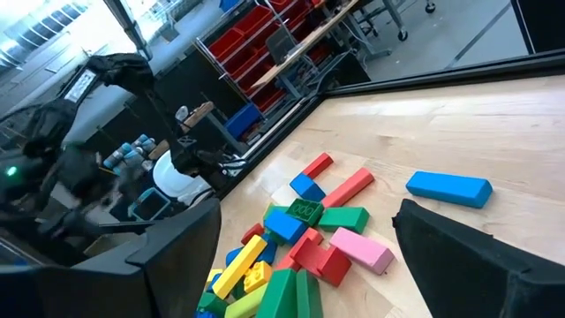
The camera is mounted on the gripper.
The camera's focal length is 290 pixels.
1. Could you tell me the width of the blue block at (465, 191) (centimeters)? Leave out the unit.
2.7
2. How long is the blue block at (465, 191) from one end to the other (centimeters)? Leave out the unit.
7.4
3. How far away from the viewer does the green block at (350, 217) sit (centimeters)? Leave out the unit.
33.2
